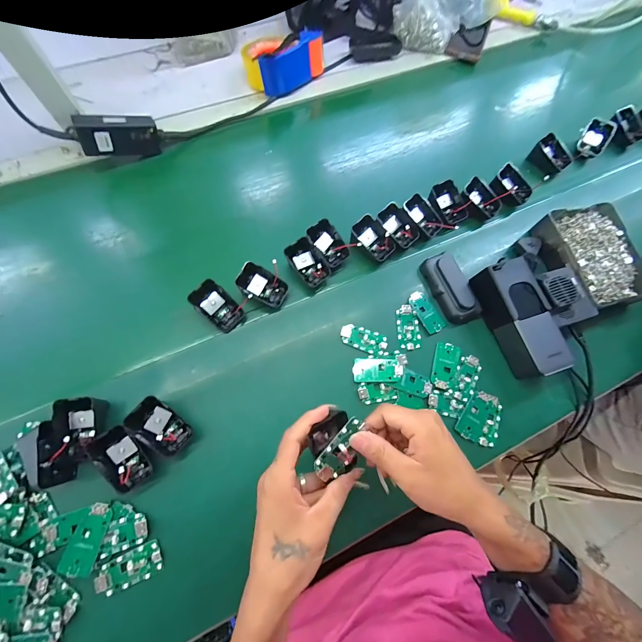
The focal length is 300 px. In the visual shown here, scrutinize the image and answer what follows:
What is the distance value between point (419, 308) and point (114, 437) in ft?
1.36

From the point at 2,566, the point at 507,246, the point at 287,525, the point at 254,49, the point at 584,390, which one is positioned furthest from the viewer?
the point at 254,49

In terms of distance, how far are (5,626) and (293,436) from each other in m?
0.34

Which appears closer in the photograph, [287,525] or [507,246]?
[287,525]

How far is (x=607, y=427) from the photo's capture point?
0.56m

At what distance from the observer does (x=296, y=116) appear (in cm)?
67.0

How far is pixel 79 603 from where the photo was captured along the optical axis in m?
0.30

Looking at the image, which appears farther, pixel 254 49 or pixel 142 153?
pixel 254 49

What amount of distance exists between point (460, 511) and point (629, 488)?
629mm

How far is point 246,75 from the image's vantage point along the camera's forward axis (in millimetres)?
603

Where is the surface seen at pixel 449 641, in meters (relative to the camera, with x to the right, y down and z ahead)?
(0.133, 0.334, 0.310)

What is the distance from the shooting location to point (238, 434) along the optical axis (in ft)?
1.26

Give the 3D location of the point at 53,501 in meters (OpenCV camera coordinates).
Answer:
(-0.300, 0.203, 0.334)

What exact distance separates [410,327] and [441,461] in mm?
208

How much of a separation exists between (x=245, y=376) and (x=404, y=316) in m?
0.24

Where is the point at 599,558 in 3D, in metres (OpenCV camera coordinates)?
(0.874, 0.743, 0.932)

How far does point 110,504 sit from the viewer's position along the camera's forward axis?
32.8 cm

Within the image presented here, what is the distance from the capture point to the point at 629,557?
985 mm

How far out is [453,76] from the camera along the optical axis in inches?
27.41

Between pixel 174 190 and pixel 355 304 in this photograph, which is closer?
pixel 355 304

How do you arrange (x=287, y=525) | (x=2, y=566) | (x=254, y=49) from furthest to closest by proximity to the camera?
(x=254, y=49) > (x=2, y=566) > (x=287, y=525)

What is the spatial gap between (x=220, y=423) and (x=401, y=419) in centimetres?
23.3

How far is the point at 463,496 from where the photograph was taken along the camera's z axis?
250 mm
